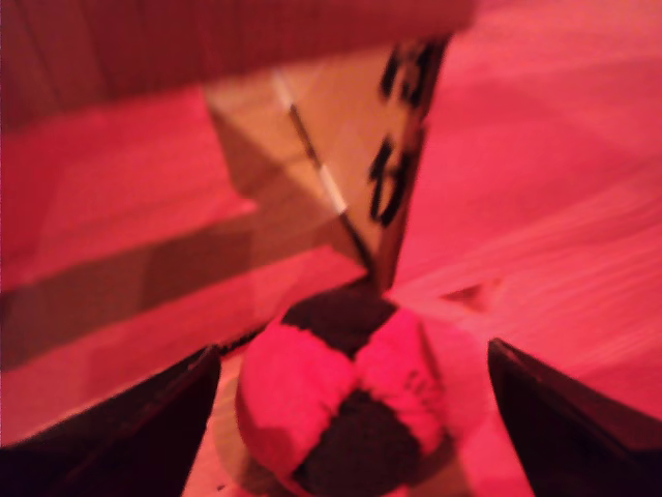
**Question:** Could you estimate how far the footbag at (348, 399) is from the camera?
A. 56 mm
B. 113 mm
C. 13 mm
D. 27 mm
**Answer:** B

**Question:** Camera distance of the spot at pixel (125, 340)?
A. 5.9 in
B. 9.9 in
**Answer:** A

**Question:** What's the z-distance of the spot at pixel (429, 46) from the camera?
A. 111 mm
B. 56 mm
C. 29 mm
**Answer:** A

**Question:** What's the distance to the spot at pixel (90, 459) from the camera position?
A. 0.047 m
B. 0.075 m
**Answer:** B

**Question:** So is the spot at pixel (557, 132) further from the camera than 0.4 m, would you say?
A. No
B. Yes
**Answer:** A

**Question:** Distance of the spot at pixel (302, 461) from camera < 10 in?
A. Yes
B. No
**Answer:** A

